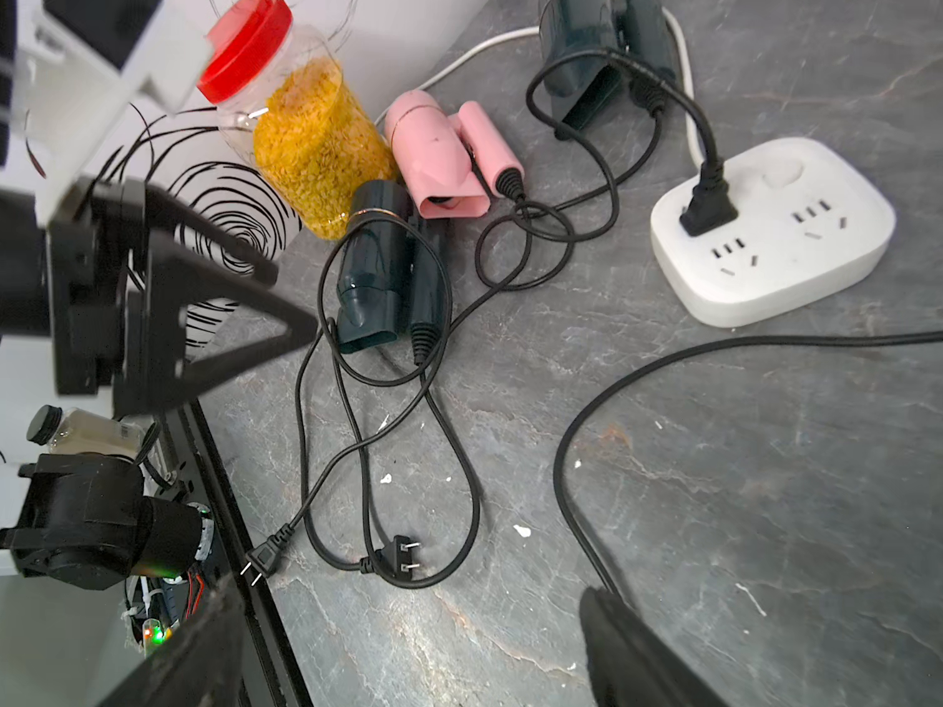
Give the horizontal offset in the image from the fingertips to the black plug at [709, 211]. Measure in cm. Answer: 17.8cm to the right
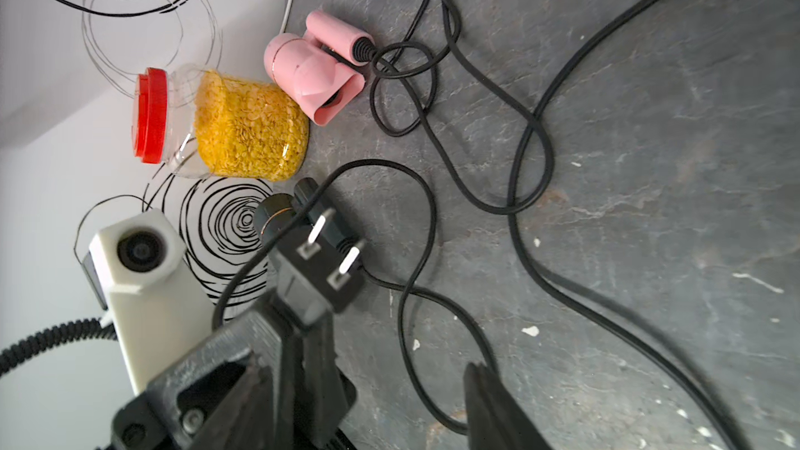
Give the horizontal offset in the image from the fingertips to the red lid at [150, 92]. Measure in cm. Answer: 25.0cm to the left
